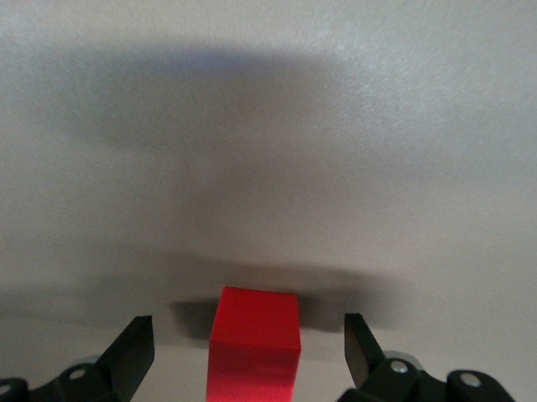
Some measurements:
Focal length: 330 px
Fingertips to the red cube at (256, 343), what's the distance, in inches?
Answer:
1.4 in from the fingertips.
